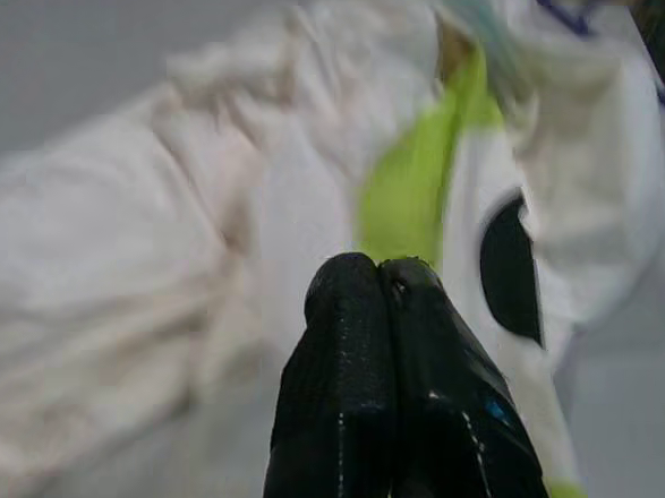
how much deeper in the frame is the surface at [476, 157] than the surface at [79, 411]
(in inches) 2.6 inches
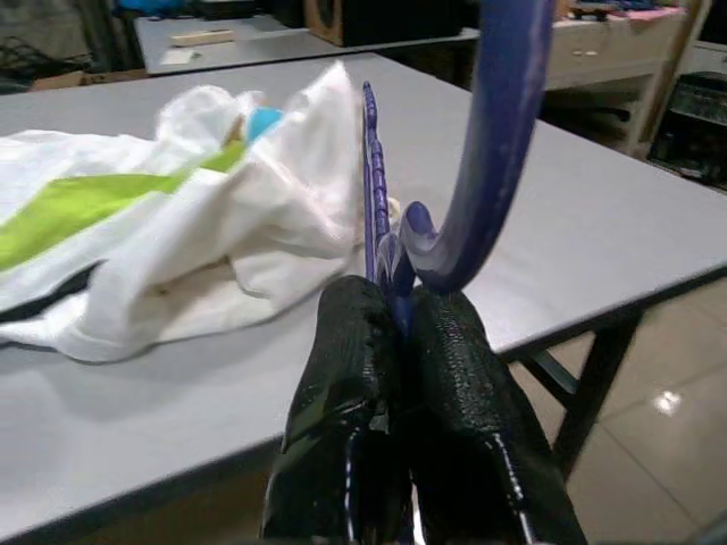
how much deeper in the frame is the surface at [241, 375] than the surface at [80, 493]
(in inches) 1.8 inches
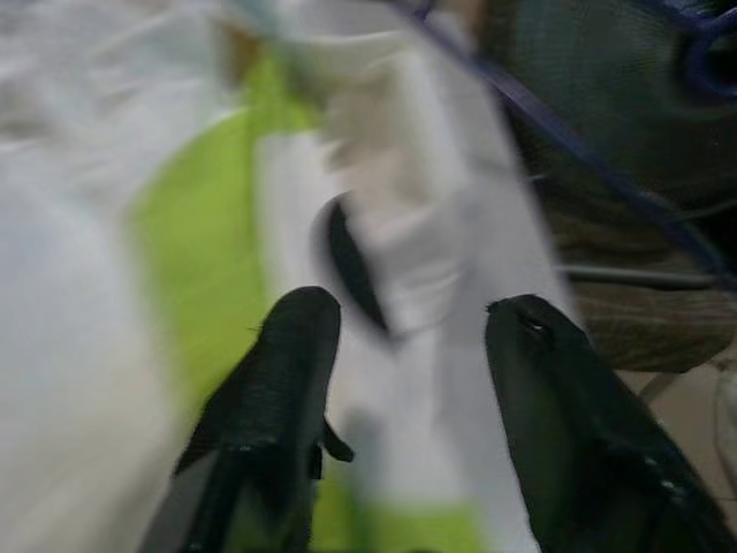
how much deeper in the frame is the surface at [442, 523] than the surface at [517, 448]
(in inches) 2.4 inches
